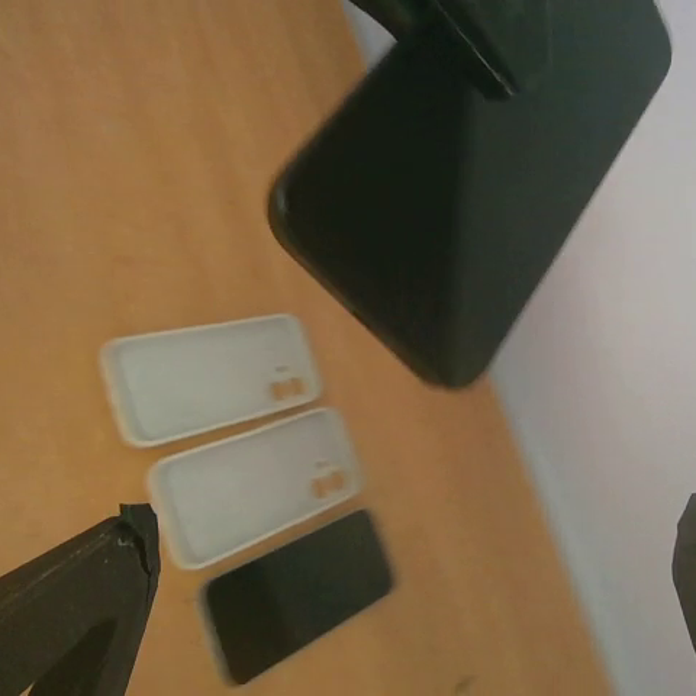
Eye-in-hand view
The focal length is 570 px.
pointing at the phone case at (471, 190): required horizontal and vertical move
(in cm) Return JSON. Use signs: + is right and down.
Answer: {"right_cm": 1, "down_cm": -4}
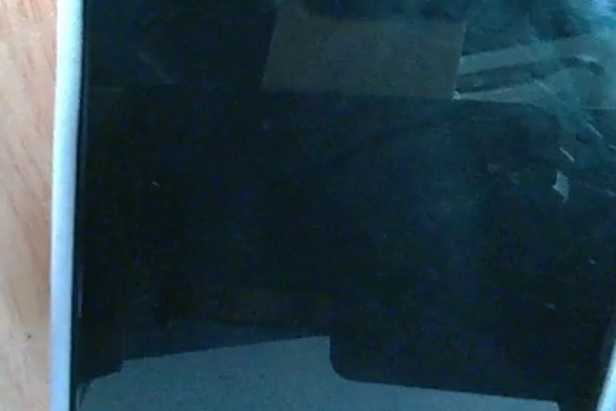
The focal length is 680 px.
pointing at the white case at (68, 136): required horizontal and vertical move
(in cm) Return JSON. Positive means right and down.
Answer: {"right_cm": -3, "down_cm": -3}
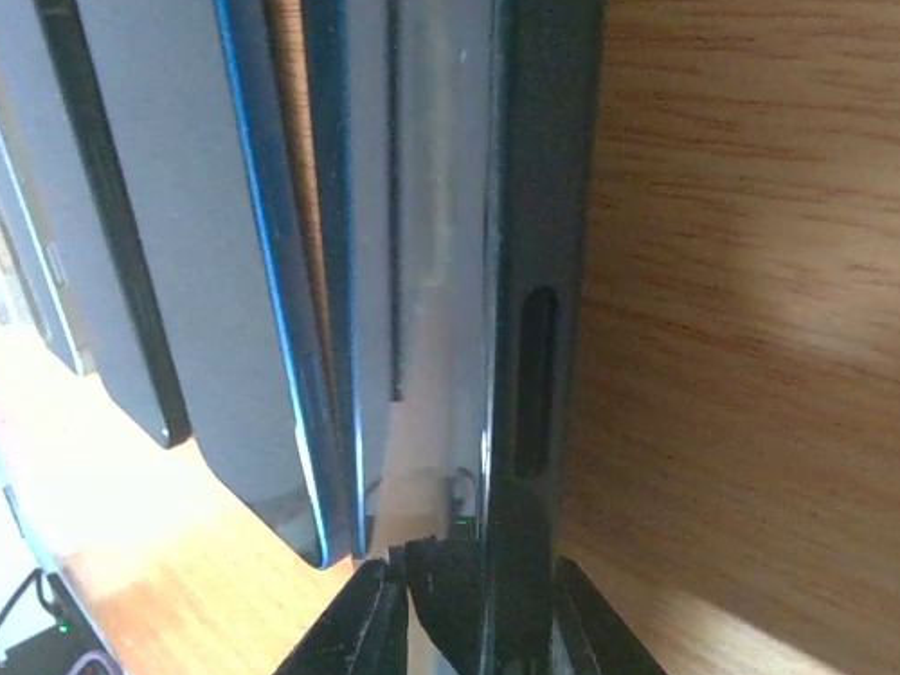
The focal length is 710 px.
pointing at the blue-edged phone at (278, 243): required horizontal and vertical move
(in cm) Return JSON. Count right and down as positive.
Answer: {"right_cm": -3, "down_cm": -3}
